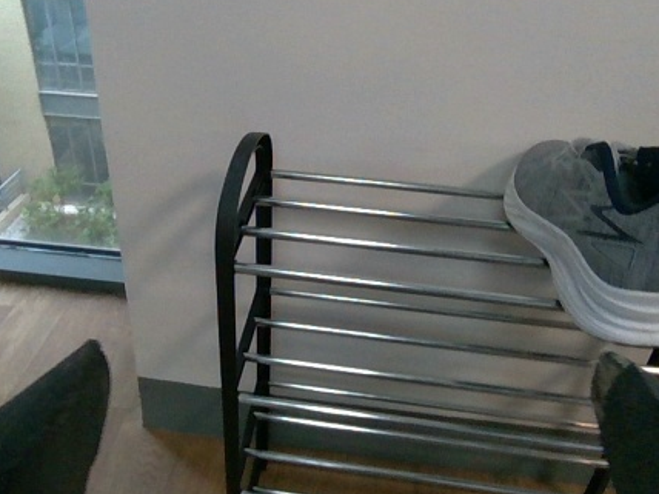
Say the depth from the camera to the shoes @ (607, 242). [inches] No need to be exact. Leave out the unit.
16
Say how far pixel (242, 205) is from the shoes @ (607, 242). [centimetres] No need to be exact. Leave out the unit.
27
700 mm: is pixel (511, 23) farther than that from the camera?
No
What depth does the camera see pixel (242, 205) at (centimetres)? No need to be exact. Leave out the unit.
51
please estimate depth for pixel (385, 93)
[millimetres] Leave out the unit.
550
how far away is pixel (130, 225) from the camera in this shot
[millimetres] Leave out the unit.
667
